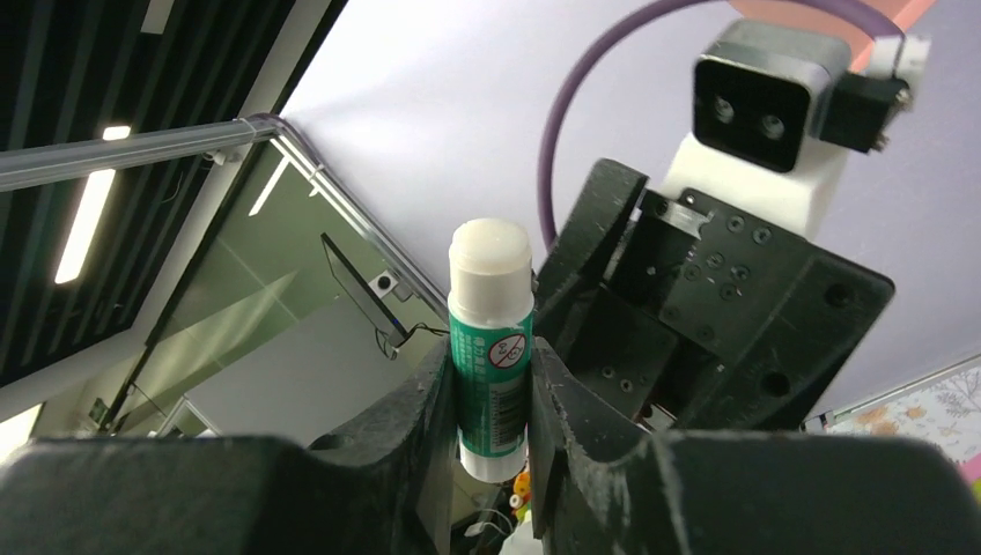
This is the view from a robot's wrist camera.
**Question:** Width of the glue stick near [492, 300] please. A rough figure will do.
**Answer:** 18 mm

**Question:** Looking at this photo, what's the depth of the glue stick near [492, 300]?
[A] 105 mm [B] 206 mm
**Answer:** [A] 105 mm

